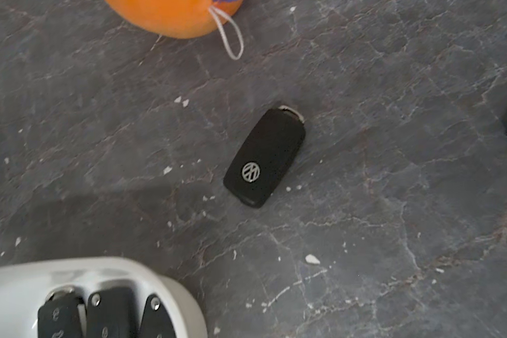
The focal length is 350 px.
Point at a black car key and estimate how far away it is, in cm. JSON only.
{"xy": [262, 160], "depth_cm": 23.3}
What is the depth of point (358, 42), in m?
0.250
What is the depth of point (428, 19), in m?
0.242
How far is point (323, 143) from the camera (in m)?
0.242
